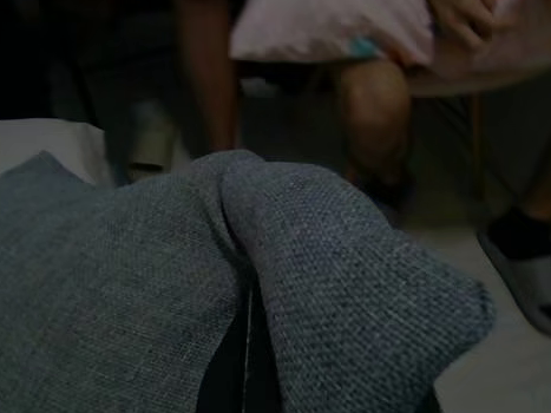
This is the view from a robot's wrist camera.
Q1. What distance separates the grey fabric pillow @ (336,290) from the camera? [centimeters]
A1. The grey fabric pillow @ (336,290) sits 6.4 centimeters from the camera.

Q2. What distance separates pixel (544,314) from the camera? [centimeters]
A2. Pixel (544,314) sits 91.5 centimeters from the camera.

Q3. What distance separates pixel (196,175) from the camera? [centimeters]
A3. Pixel (196,175) sits 12.9 centimeters from the camera.

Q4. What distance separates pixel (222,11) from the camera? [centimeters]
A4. Pixel (222,11) sits 90.3 centimeters from the camera.

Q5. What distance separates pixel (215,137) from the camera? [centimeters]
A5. Pixel (215,137) sits 103.0 centimeters from the camera.

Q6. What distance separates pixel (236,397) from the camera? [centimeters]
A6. Pixel (236,397) sits 6.7 centimeters from the camera.

